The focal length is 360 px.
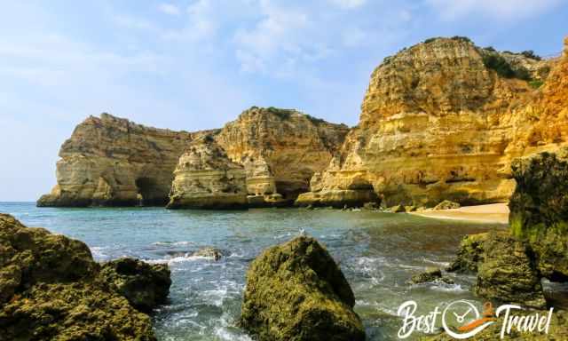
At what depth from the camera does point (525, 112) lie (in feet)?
93.2

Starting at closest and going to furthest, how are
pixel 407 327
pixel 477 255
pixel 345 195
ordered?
pixel 407 327
pixel 477 255
pixel 345 195

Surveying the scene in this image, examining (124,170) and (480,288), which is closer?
(480,288)

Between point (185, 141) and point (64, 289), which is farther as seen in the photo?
point (185, 141)

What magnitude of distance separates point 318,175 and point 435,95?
23.4 metres

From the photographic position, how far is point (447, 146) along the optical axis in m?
33.1

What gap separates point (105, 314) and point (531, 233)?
8.88 metres

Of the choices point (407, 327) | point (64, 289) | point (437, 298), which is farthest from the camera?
point (437, 298)

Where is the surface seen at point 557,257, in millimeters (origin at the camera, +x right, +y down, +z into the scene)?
(5661, 1789, 7402)

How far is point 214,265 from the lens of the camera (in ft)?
36.4

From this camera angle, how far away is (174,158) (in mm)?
70688

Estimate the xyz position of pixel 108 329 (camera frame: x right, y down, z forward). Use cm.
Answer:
(-195, 176, 398)

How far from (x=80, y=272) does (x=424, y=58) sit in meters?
40.7

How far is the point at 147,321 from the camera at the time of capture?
14.5 feet

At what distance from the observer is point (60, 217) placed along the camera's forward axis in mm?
34469

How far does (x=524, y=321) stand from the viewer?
154 inches

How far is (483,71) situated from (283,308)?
3823cm

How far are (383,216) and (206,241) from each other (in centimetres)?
1703

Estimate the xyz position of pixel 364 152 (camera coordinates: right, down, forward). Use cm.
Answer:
(970, -220, 4325)

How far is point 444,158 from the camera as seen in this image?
33.0 meters

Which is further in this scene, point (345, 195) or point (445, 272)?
point (345, 195)

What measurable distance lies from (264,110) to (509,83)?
129 feet

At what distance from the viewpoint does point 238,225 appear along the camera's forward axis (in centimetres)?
2436
